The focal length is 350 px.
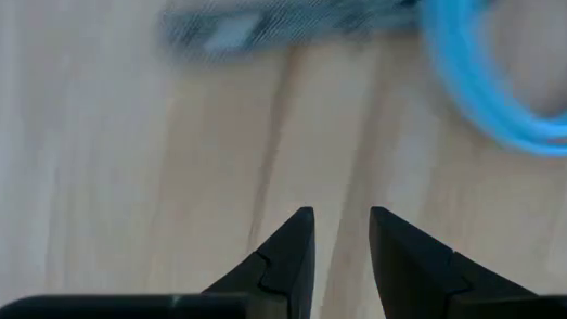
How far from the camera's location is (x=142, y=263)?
184mm

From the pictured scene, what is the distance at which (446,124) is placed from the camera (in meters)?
0.190

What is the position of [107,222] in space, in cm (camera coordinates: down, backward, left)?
(3.1, -17.9, 8.6)

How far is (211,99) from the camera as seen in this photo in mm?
174

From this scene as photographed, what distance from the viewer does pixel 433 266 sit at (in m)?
0.066

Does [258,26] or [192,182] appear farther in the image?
[192,182]

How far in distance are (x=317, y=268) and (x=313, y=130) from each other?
0.077m

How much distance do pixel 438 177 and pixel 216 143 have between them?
124 mm

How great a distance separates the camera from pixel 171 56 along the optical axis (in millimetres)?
169

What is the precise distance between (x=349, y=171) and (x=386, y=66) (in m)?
0.059

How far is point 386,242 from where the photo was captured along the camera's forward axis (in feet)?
0.280

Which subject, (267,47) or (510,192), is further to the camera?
(510,192)

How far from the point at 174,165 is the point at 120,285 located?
2.71 inches

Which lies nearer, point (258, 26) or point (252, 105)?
point (258, 26)

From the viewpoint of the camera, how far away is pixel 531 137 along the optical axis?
0.172m

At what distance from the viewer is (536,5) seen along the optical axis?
18.4cm

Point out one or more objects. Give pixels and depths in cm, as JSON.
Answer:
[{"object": "bar", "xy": [282, 18], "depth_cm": 15.8}, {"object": "coil", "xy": [533, 56], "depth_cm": 18.9}]

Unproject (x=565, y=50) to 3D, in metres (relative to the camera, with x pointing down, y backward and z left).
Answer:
(-0.063, -0.190, -0.163)
